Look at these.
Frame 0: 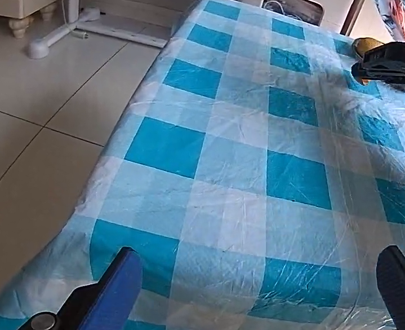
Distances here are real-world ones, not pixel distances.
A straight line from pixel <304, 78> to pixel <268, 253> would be 265 mm long.
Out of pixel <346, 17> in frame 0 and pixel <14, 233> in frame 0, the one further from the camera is pixel <346, 17> in frame 0.
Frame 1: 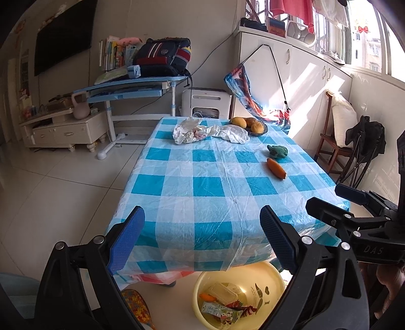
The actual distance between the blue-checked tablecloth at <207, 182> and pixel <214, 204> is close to 57 mm.
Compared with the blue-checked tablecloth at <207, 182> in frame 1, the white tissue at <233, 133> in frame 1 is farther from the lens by 173 mm.
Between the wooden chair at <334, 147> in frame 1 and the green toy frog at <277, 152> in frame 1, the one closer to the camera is the green toy frog.
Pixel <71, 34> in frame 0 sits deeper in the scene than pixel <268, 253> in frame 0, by 1035 mm.
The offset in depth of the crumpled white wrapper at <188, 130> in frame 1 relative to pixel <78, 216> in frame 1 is -193 mm.
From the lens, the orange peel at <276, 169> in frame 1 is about 322 mm away.
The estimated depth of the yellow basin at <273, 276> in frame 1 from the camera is 282 mm.
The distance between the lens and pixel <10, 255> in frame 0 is 617 mm.
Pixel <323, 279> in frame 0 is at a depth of 209 mm.
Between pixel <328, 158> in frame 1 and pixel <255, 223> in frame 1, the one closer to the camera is pixel <255, 223> in frame 1.
